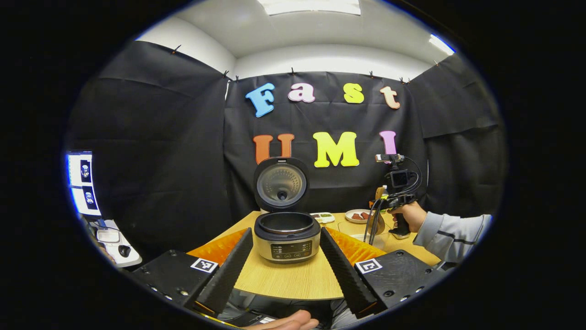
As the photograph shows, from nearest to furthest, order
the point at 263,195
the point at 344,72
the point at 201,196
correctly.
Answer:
the point at 263,195 → the point at 201,196 → the point at 344,72

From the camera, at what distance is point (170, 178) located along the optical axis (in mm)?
646

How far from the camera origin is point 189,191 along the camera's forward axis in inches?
29.64

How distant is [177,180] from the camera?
2.261 feet

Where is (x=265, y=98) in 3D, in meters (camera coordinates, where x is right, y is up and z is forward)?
(-0.211, 0.632, 1.080)

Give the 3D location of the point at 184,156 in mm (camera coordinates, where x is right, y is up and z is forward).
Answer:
(-669, 66, 743)

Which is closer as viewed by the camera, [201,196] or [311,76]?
[201,196]

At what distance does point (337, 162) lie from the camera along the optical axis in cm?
101.4

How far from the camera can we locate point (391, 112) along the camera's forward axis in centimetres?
94.4

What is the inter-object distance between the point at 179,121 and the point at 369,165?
1354mm

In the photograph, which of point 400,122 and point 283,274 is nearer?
point 283,274

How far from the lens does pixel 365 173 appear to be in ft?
3.183

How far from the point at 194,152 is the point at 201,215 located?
485mm

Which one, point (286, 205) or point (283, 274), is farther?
point (286, 205)

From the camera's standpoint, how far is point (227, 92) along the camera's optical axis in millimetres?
1090

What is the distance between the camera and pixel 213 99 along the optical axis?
933 millimetres

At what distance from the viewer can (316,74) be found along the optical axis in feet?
3.427

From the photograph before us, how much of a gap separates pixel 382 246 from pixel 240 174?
1002mm

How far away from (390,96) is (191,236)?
6.469ft

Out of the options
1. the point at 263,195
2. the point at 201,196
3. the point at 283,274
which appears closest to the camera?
the point at 283,274

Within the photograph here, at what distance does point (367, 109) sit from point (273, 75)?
887 millimetres

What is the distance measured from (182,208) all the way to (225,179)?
42.4 cm

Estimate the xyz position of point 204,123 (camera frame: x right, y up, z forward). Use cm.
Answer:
(-61.8, 34.4, 88.0)
